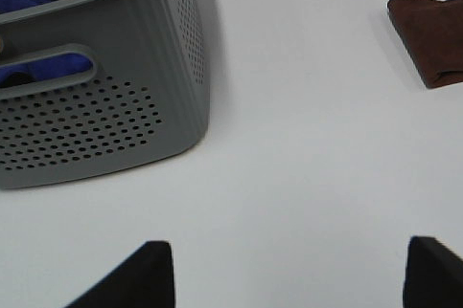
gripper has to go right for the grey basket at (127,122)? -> no
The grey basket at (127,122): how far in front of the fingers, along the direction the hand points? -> 11.7 inches
